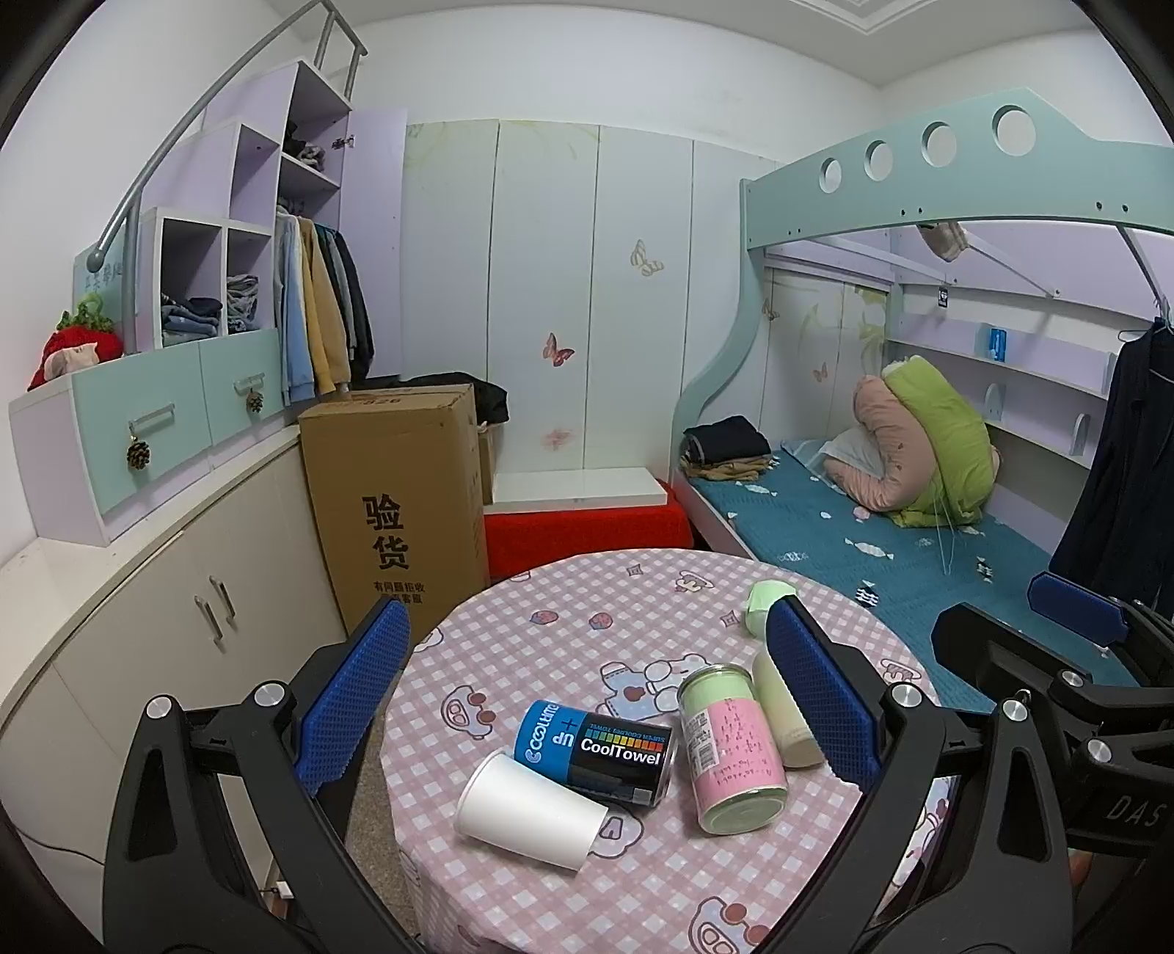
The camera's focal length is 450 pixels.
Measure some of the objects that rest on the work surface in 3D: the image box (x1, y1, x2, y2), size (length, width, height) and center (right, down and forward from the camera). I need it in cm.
1. white paper cup: [454, 750, 608, 870]; [8.5, 5.2, 6.9]; [-3.7, 23.5, 23.3] cm
2. pink green can: [678, 664, 787, 835]; [13.0, 6.0, 6.8]; [10.4, 21.5, 29.0] cm

